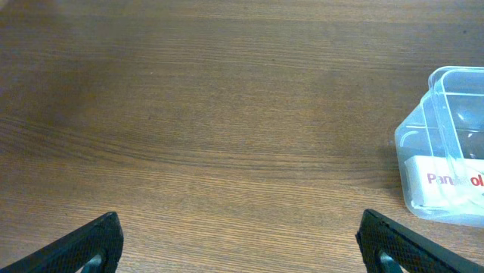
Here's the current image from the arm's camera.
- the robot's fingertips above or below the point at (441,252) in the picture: above
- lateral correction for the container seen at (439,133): right
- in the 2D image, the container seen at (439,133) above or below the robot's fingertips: above
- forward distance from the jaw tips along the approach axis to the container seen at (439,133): 12.0 cm
